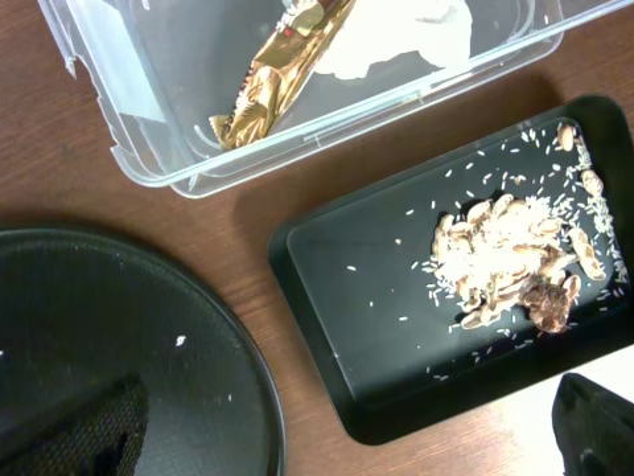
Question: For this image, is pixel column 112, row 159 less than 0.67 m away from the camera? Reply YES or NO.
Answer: YES

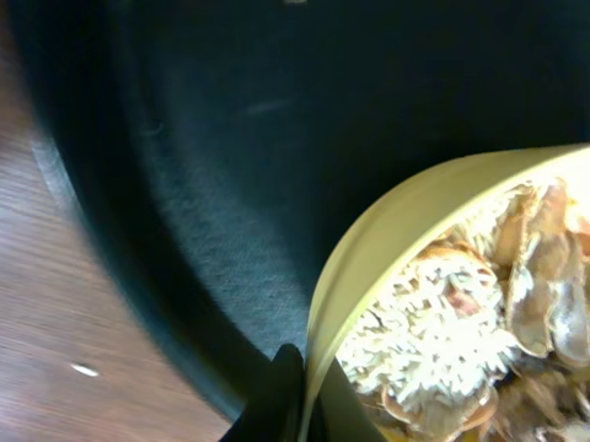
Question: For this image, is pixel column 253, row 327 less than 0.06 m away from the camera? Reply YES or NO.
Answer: NO

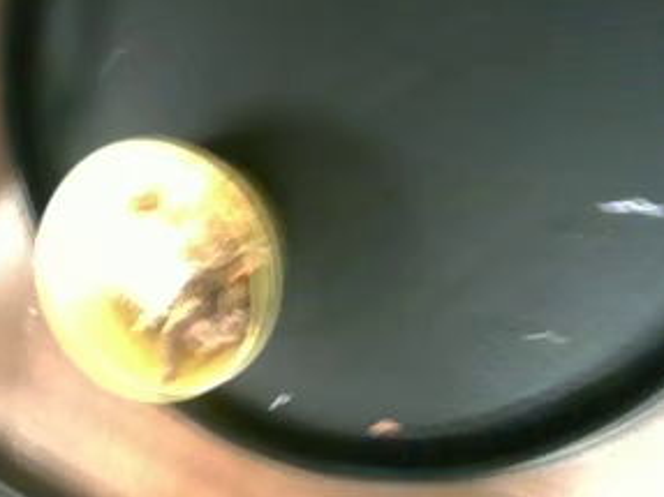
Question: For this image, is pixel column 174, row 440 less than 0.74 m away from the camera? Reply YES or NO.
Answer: YES

